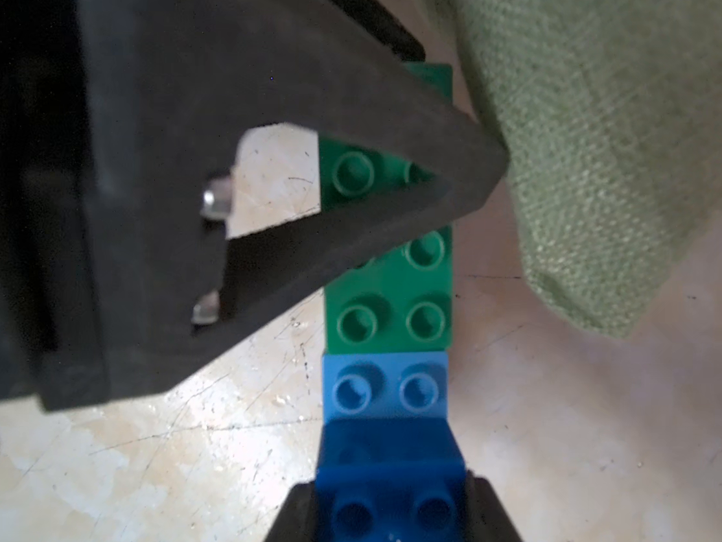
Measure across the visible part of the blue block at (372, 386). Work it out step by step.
True size ≈ 3.1 cm
Edges: (322, 387), (445, 385)
Size in pixels = √((445 - 322)² + (387 - 385)²) = 123 px
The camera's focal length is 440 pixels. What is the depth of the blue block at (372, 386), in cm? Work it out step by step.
Distance = focal length · true size / size in pixels = 440 · 3.1 / 123 = 11.1 cm
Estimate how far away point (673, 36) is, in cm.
7.3
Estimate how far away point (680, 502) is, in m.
0.183
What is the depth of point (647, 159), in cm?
8.0
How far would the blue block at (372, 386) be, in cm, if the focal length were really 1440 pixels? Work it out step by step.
Distance = focal length · true size / size in pixels = 1440 · 3.1 / 123 = 36.3 cm
